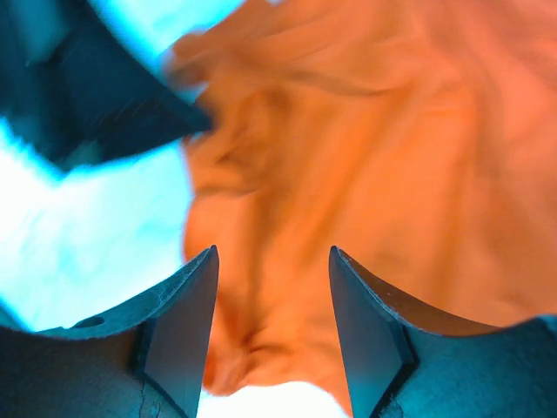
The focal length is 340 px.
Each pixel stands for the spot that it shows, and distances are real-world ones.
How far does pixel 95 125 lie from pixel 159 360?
113mm

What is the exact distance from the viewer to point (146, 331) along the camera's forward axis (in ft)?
0.228

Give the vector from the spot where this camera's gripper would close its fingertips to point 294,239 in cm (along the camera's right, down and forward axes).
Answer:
(1.4, 0.0, 8.1)

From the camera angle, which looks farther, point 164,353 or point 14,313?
point 14,313

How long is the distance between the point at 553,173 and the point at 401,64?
0.109 metres

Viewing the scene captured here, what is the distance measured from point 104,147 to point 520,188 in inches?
8.90

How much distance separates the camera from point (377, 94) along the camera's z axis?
0.215 meters

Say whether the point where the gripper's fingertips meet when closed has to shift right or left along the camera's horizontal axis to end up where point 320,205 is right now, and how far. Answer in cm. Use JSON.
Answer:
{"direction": "right", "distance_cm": 3.1}

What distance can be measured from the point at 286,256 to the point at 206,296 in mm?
112

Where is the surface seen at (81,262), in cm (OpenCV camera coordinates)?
(-16.4, 4.4, 28.3)

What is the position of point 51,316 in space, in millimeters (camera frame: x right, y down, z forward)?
(-195, 92, 291)

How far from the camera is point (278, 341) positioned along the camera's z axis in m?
0.231

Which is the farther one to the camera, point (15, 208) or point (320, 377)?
point (15, 208)

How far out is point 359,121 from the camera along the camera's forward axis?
0.719 ft

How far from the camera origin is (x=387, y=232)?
0.711 ft

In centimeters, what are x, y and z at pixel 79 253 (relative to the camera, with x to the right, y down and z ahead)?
(-16.6, 3.7, 28.3)

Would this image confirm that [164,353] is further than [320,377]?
No

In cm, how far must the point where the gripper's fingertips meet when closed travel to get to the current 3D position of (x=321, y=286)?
8.8

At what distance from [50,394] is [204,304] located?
76 millimetres

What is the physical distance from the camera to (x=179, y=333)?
9.1 centimetres

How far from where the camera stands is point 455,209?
0.206 metres

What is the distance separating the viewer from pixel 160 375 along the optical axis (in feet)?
0.251

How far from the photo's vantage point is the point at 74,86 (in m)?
0.137

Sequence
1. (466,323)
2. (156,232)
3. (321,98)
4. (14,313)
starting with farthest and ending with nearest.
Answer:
(14,313) → (156,232) → (321,98) → (466,323)

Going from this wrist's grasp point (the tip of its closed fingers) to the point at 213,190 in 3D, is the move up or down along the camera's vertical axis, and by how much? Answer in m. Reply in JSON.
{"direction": "up", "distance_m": 0.034}

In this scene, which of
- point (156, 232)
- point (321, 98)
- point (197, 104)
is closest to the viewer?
point (197, 104)

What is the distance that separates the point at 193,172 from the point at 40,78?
12.5 centimetres
